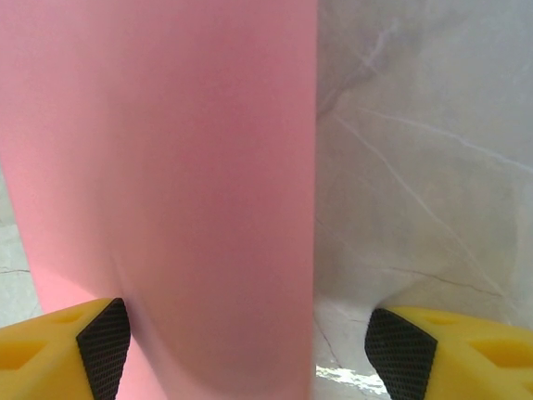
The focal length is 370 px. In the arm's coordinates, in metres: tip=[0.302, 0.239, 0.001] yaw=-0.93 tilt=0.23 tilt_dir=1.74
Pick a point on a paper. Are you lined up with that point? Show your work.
Paper: at (160, 140)
Going straight down, the gripper lands at: (254, 316)
Error right in the image ≈ -0.020 m
Error up in the image ≈ 0.045 m
Image right, in the arm's axes = (cos(yaw), sin(yaw)) = (cos(-0.93), sin(-0.93)) = (0.598, -0.802)
Image up, in the arm's axes = (-sin(yaw), cos(yaw)) = (0.802, 0.598)
Move = error right × image right + error up × image up = -0.020 × (0.598, -0.802) + 0.045 × (0.802, 0.598) = (0.024, 0.043) m
Target = tip + move = (0.302, 0.239) + (0.024, 0.043) = (0.326, 0.282) m
Distance to move = √(0.024² + 0.043²) = 0.049 m
Lined up (within 0.02 m)? 0.049 ≥ 0.02, so no
